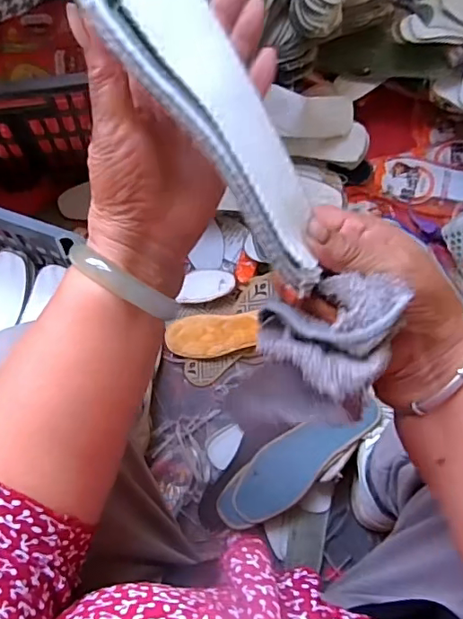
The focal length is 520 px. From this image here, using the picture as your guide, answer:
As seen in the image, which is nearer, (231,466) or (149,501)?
(149,501)

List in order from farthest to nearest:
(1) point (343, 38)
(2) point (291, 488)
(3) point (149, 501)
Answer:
(1) point (343, 38) → (2) point (291, 488) → (3) point (149, 501)

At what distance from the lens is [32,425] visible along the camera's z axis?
0.270 m

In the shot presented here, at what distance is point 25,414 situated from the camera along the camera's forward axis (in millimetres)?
272

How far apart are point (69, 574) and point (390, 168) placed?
0.844 m

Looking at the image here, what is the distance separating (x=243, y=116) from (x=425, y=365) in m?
0.171

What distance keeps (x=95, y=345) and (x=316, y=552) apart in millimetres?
636

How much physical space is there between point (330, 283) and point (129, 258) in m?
0.110

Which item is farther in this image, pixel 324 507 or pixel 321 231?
pixel 324 507

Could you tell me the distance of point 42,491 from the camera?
0.879 ft

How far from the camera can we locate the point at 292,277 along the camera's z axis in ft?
0.885

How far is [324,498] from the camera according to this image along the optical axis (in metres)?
0.795

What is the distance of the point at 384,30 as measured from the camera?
89.0cm

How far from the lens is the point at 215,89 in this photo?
0.261 m

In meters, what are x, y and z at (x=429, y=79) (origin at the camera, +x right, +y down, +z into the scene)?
(0.288, -0.343, 0.895)

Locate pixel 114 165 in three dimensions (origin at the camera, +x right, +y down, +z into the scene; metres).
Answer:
(-0.062, -0.072, 0.267)

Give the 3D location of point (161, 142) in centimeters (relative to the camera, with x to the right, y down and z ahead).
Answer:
(-4.1, -8.9, 28.9)

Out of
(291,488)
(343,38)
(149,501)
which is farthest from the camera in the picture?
(343,38)

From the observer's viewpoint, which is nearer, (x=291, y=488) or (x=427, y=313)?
(x=427, y=313)

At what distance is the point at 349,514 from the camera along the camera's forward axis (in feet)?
2.596

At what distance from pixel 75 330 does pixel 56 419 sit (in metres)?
0.051

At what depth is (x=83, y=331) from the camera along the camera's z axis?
280 millimetres

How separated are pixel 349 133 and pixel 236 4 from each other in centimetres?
56.0
